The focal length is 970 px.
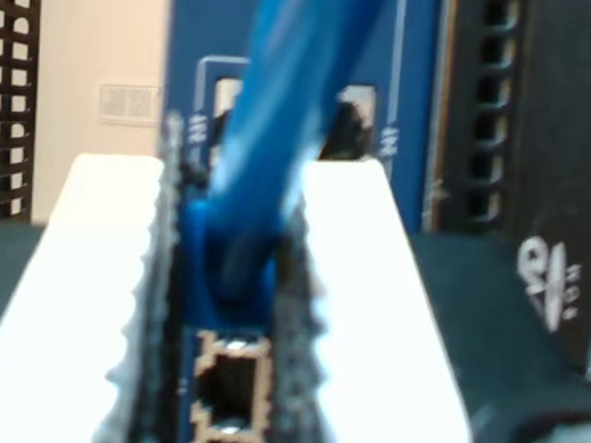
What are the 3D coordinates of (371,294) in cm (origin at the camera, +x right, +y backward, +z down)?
(0.7, -8.4, 0.6)

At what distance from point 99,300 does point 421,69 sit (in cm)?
9.5

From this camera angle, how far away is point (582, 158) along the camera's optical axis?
148mm

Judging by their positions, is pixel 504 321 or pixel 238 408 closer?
pixel 504 321

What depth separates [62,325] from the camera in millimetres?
78

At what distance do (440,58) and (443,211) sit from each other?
0.97 inches

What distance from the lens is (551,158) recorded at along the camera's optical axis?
0.484 ft

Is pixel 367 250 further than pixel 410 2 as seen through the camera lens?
No

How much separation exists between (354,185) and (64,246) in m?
0.032

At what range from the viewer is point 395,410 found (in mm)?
70

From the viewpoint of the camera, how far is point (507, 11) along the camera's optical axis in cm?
14.7

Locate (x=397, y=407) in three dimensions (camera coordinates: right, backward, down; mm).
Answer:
(7, -70, 13)

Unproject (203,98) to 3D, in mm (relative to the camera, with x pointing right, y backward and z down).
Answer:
(-16, -162, -21)

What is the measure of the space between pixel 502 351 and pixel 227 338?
9.1 centimetres

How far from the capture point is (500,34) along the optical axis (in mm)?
146

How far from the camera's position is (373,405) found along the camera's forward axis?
0.231ft

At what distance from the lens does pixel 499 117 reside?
0.148 m

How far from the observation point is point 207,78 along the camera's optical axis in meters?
0.162

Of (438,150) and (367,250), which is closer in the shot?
(367,250)
